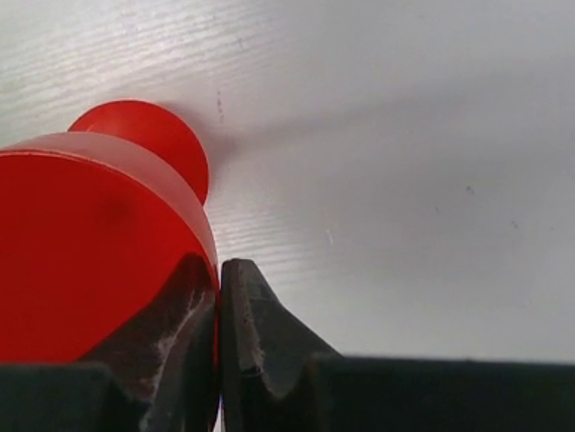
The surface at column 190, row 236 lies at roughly 13.5 centimetres from the camera.
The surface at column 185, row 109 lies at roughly 29.6 centimetres from the camera.
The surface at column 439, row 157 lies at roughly 30.2 centimetres from the camera.
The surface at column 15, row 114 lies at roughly 29.6 centimetres from the camera.
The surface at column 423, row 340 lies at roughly 32.5 centimetres from the camera.
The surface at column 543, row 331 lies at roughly 32.3 centimetres from the camera.
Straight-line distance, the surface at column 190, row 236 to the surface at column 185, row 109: 17.5 centimetres.
